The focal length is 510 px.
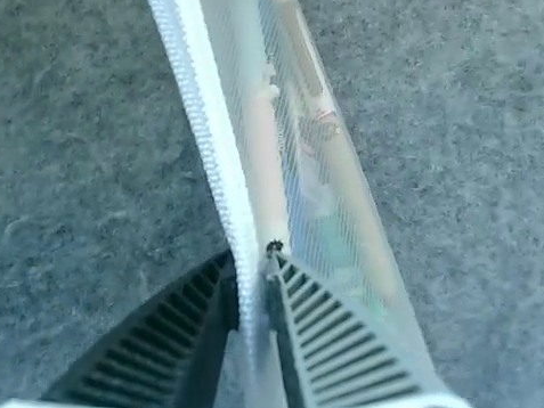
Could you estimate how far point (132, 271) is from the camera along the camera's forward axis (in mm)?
211

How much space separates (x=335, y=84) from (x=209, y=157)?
5.07 inches

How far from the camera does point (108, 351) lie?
92mm

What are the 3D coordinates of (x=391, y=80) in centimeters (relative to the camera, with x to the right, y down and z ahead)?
(5.4, -5.6, 23.3)

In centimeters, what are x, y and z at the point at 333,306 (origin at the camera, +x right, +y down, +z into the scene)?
(1.2, 2.1, 10.5)

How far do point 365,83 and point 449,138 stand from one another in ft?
0.15

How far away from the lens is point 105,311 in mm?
207

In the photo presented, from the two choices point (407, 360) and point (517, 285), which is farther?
point (517, 285)

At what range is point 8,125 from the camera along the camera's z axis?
8.52 inches

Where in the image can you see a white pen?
[266, 143]

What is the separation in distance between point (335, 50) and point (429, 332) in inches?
5.08

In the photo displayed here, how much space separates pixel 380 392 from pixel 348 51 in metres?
0.18

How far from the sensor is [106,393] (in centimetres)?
8.4

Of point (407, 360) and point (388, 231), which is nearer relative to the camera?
point (407, 360)

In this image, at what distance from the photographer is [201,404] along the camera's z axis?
0.10 metres

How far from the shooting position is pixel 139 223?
0.21 meters

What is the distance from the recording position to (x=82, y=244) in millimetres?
211
